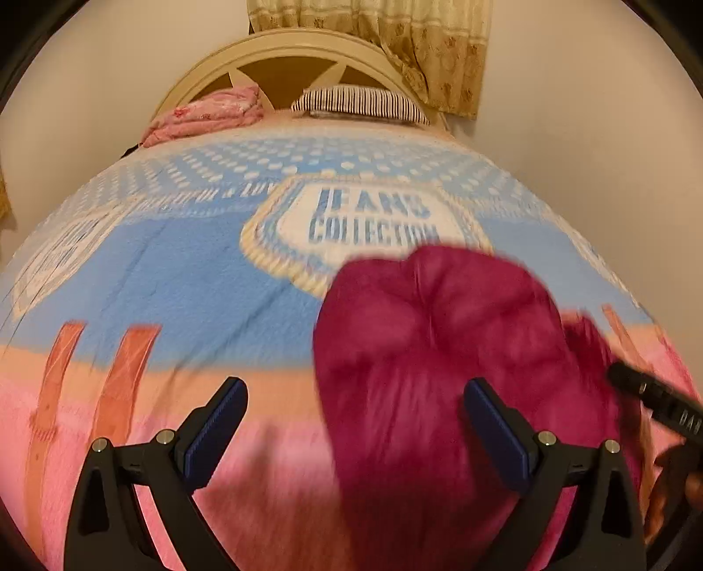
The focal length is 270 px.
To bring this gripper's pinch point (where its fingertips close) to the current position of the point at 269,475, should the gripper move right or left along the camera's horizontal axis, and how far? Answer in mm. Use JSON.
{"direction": "left", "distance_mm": 50}

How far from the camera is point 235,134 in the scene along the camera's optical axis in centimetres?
74.7

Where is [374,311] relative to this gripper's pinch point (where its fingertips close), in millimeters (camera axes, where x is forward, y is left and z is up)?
(34, -13, 29)

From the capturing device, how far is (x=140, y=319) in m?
0.196

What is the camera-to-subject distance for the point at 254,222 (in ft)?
1.044

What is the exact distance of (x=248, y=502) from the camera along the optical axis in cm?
11.6

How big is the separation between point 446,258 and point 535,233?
347mm

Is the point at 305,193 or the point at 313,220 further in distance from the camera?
the point at 305,193

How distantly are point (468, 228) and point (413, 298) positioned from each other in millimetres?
257

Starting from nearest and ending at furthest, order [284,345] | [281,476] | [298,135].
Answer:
[281,476], [284,345], [298,135]

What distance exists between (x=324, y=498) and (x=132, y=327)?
21.9 cm

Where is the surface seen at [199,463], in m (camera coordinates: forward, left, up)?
(0.060, 0.046, -0.048)

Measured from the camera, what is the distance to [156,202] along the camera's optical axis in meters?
0.361

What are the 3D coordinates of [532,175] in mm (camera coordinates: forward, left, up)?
(1389, -1215, 860)

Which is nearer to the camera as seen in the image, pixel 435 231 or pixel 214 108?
pixel 435 231

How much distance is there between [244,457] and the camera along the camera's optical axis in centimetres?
13.6

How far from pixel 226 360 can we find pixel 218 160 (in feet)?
1.823

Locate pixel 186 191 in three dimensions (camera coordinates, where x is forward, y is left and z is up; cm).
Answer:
(39.0, 30.0, 19.8)

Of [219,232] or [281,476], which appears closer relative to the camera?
[281,476]

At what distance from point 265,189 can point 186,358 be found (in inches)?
12.15

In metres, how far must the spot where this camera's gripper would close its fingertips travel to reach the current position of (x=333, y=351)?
0.028

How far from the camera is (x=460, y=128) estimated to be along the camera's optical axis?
1364 mm

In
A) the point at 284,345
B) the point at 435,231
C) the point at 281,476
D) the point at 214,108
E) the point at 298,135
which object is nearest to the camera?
the point at 281,476

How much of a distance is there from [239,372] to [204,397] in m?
0.032

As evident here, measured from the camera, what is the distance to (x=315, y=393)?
0.176m

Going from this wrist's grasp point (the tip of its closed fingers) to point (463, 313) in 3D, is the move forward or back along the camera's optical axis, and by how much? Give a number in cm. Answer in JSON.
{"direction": "forward", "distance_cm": 2.3}

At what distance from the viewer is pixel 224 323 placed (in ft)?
0.680
